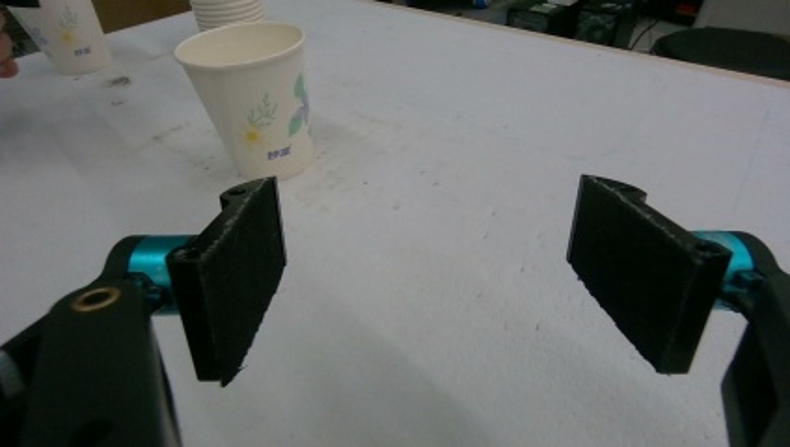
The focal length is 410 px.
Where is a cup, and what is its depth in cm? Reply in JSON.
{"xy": [233, 79], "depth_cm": 21.2}
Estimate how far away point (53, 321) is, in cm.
6.1
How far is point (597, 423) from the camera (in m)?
0.14
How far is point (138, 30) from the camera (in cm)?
52.0
